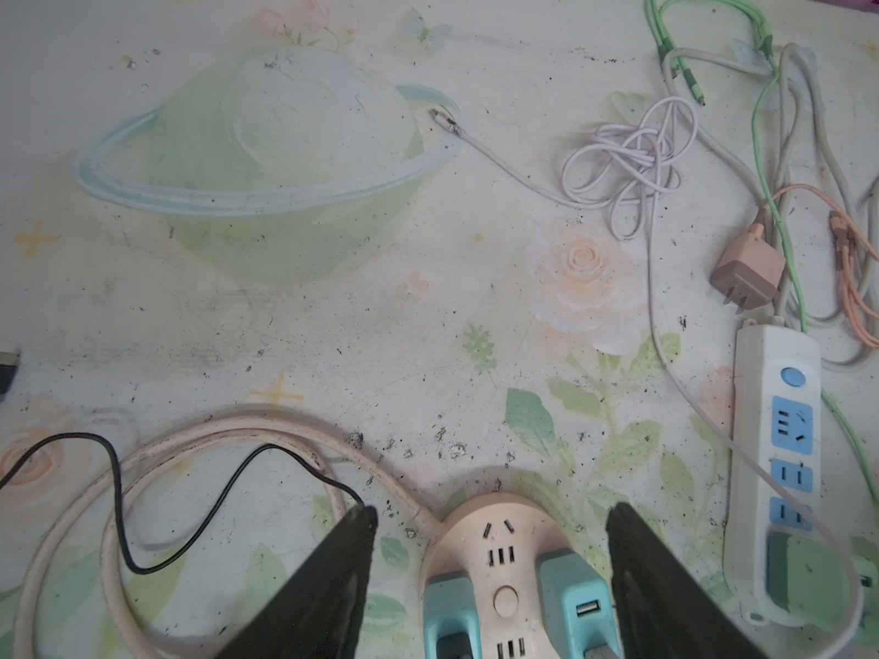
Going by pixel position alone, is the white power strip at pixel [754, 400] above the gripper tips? Yes.
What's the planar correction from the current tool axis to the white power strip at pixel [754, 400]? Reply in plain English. Move the gripper 20.0 cm right and 9.0 cm down.
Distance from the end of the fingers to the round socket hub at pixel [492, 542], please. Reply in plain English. Looks like 14.8 cm.
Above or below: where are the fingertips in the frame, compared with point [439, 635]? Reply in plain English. The fingertips appear above point [439, 635] in the frame.
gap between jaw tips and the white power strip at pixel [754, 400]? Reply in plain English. My estimate: 27.1 cm.
